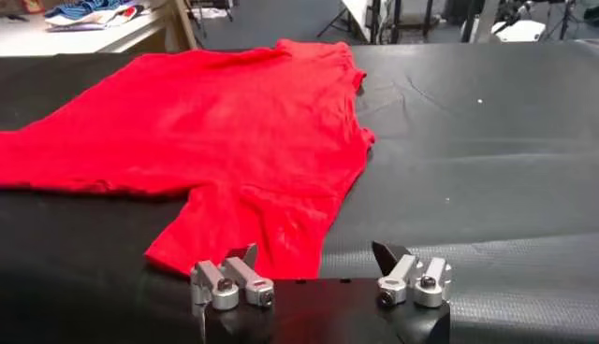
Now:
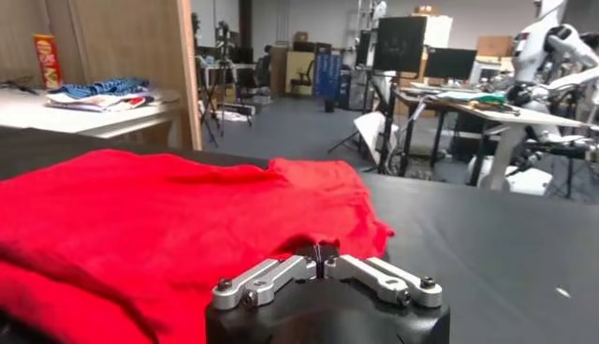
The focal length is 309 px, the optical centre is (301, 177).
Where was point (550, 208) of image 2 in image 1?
[499, 50]
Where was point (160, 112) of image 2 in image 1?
[154, 20]
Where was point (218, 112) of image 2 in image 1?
[194, 10]
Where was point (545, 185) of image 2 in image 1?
[537, 37]
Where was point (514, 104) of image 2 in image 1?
out of view
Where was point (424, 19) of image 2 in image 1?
out of view
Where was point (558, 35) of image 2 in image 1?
out of view
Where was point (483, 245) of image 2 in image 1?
[441, 82]
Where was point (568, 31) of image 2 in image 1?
out of view
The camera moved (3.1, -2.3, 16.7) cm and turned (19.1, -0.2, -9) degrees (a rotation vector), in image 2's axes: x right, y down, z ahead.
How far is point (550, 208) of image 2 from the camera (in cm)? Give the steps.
Same point in image 1: (499, 50)
Lens distortion: small
With the camera's turn undone = (499, 50) rotated by (-19.1, 0.2, 9) degrees = (497, 189)
Shift in x = 497 - 550 = -53 px
Pixels from centre = 497 - 301 = 196 px
Depth = (focal length × move right - pixels from centre × move ahead) / shift = (309 × 3.1 - 196 × 16.7) / (-53) = (957.9 - 3273.2) / (-53) = -2315.3 / (-53) = 43.7 cm
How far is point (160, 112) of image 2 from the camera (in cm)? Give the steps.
Same point in image 1: (154, 20)
Lens distortion: small
With the camera's turn undone = (154, 20) rotated by (-19.1, 0.2, 9) degrees = (187, 116)
Shift in x = 187 - 160 = 27 px
Pixels from centre = 187 - 301 = -114 px
Depth = (focal length × move right - pixels from centre × move ahead) / shift = (309 × 3.1 - (-114) × 16.7) / 27 = (957.9 - (-1903.8)) / 27 = 2861.7 / 27 = 106.0 cm
